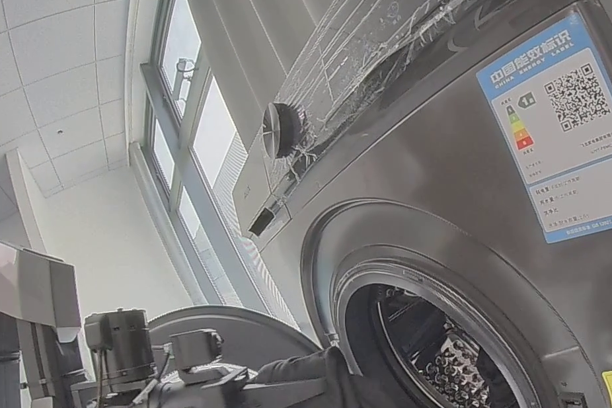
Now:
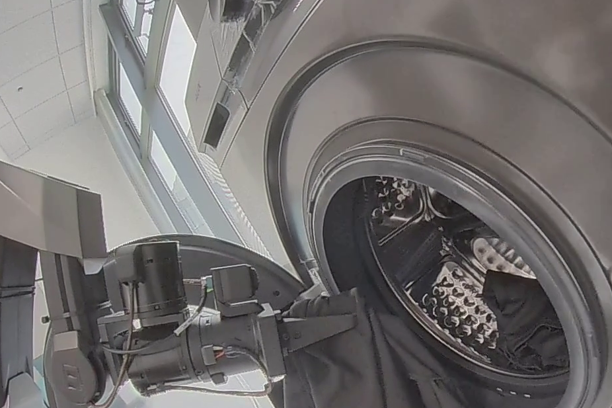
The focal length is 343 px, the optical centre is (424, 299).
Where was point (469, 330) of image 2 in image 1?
[467, 395]
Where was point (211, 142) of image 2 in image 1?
[255, 231]
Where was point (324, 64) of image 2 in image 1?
[346, 206]
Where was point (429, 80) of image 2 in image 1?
[420, 231]
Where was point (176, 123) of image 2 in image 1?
[206, 184]
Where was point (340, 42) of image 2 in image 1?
[362, 195]
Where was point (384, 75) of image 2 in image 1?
[392, 222]
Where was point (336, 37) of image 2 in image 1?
[360, 191]
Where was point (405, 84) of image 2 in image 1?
[405, 230]
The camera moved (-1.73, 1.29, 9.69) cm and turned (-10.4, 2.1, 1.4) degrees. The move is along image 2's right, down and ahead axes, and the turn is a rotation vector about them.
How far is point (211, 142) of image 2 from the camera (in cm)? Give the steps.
Match in image 1: (255, 231)
Lens distortion: too large to triangulate
Depth ≈ 38.3 cm
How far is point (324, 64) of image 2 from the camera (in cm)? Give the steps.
Match in image 1: (346, 206)
Lens distortion: too large to triangulate
Depth ≈ 19.4 cm
